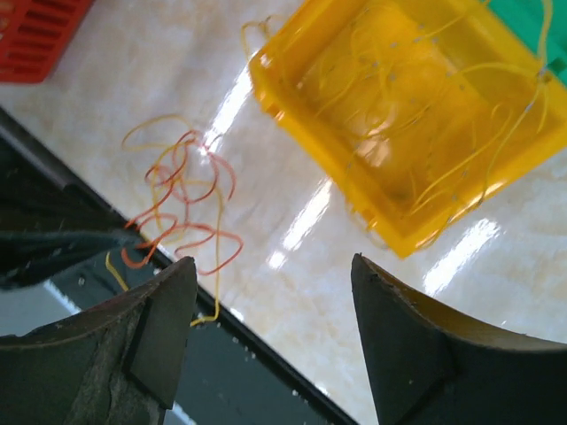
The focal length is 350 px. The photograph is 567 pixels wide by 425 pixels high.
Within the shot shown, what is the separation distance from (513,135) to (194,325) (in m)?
0.321

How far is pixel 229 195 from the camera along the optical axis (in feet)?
1.070

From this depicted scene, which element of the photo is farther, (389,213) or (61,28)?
(61,28)

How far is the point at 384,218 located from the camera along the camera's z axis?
0.693 ft

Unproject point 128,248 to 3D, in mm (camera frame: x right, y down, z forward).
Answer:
(-166, 35, 371)

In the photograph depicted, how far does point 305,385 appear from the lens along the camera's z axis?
33.8cm

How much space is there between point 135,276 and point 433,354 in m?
0.358

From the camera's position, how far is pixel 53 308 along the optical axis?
0.422m

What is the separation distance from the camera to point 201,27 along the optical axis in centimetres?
30.7

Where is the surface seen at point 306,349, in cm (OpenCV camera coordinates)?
(2.2, 12.7, 32.9)

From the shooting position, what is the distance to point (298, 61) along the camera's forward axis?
0.263m

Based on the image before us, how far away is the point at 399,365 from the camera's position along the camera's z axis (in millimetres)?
92

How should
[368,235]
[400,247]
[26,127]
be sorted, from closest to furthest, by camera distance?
[400,247]
[368,235]
[26,127]

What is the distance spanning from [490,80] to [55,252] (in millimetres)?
293

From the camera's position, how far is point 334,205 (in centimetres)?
29.8

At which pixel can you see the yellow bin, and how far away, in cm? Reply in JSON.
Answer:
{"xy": [292, 124], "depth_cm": 21.8}

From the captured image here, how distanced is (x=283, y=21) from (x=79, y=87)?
8.94 inches

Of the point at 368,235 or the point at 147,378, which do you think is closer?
the point at 147,378
